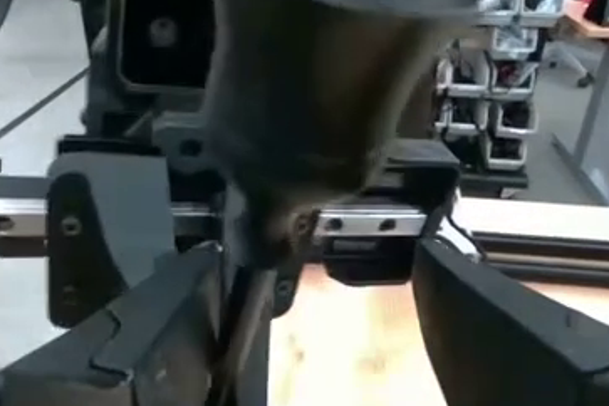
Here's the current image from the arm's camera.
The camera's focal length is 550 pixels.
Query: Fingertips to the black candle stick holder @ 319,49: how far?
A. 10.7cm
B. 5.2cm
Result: B.
